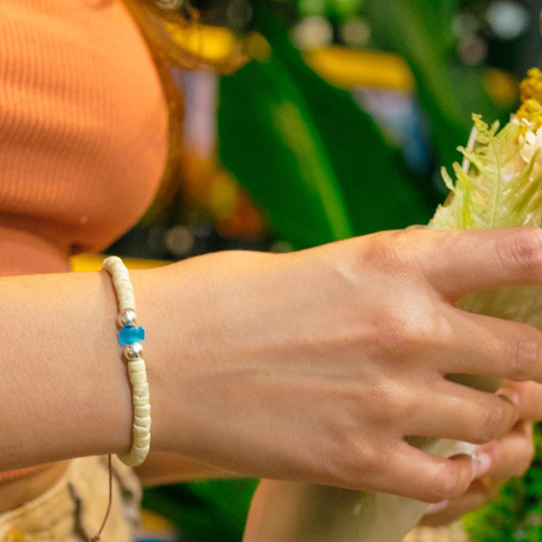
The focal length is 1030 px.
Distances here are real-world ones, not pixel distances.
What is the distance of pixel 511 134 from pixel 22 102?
0.26 metres

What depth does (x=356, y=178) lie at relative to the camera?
4.76ft

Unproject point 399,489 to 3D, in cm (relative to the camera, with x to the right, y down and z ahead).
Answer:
(6, 10, 46)

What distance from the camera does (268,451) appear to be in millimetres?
435

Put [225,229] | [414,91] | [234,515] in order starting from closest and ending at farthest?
[234,515] < [414,91] < [225,229]

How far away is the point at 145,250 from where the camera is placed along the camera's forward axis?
7.54 feet

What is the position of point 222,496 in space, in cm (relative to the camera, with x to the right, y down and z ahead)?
(-7, 31, 143)

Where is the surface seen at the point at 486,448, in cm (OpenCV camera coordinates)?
(13, 11, 63)

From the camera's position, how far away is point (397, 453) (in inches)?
17.6

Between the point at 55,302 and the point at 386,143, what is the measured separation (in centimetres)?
108

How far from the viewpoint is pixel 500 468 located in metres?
0.64

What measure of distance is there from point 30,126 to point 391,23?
108 cm

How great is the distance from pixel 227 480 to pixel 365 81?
138cm

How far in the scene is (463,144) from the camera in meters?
1.46

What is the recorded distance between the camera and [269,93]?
147cm

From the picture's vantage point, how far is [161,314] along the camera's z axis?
0.43 metres

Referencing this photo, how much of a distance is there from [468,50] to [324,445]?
225cm

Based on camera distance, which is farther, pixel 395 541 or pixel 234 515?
pixel 234 515

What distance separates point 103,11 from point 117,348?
33 cm

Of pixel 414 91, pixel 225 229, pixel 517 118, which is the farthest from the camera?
pixel 225 229

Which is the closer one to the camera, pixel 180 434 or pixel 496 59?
pixel 180 434

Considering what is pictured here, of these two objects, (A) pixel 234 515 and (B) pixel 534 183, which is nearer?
(B) pixel 534 183

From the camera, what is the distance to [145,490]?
5.05ft
